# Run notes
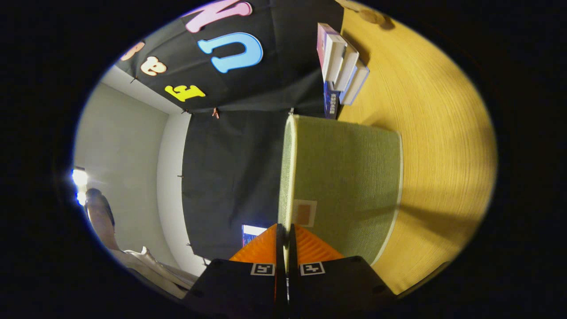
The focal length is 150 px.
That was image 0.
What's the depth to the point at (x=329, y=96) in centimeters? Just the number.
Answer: 39.0
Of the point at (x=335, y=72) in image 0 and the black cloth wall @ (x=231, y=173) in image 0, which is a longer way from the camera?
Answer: black cloth wall @ (x=231, y=173) in image 0
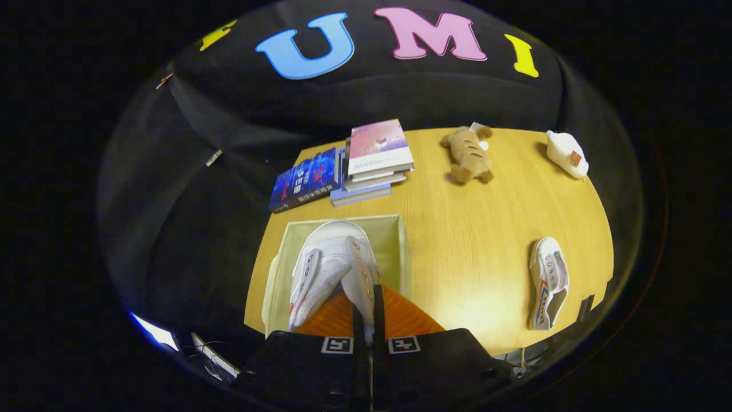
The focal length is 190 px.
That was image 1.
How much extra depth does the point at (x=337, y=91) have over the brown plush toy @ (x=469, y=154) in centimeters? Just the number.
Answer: 10.1
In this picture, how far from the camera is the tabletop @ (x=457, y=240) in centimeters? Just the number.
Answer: 36.4
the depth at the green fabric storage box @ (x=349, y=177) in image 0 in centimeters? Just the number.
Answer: 14.2
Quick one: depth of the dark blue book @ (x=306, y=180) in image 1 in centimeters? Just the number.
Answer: 50.5
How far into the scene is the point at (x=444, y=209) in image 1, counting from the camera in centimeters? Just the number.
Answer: 41.3
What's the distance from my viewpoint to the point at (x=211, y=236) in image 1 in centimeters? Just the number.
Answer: 57.7
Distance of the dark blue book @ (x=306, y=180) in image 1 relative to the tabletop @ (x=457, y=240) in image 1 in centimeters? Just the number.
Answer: 43.0
